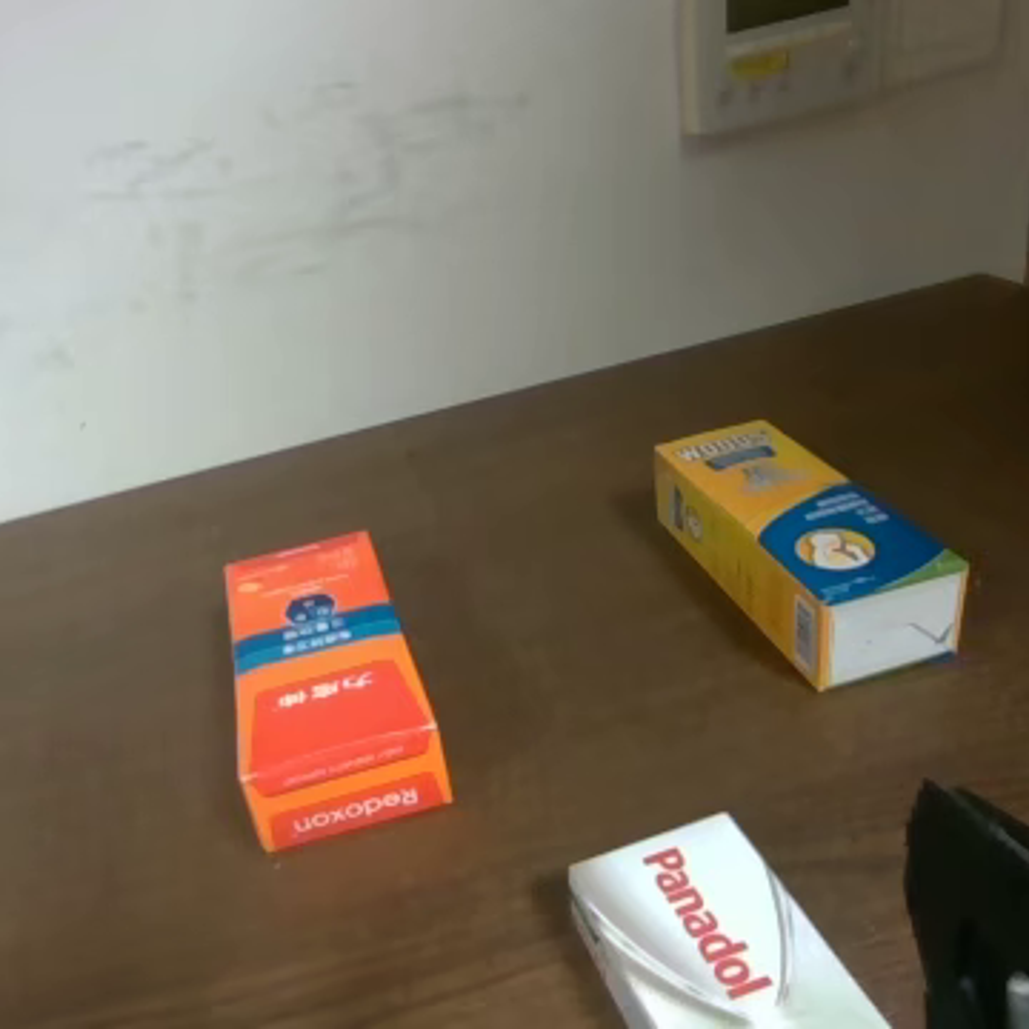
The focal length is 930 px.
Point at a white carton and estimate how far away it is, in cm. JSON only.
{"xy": [701, 938], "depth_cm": 24.2}
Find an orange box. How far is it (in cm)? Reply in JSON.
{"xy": [341, 767], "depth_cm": 31.5}
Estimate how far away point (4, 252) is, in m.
0.565
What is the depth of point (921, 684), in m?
0.336
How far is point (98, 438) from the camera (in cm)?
63.1
